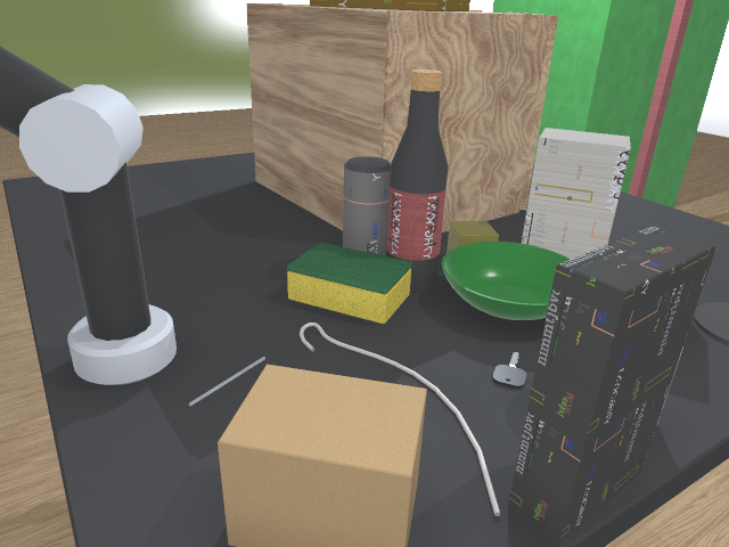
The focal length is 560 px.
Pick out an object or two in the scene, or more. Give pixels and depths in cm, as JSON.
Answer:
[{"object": "bottle", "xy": [419, 185], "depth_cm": 57.2}, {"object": "box", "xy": [604, 374], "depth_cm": 28.4}]

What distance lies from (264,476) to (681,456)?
1.008 ft

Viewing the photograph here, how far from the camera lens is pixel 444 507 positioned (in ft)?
1.190

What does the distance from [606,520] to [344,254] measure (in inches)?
14.14

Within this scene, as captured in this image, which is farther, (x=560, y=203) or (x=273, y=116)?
(x=273, y=116)

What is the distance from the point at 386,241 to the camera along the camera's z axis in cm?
63.9

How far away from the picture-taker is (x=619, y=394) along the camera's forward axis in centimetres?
30.8

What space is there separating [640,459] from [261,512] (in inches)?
10.03

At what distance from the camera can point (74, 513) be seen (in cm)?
34.9

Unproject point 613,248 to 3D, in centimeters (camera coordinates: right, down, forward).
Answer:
(13.7, -1.3, 30.9)

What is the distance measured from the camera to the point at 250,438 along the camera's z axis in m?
0.300

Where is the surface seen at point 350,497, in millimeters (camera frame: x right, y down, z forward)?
(-7, 117, 295)

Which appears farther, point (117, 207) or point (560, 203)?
point (560, 203)

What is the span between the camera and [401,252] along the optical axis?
609 mm

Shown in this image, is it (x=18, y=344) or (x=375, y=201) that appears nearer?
(x=375, y=201)

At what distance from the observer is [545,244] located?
0.686m

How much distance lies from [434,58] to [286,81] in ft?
0.811

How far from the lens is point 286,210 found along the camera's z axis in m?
0.855
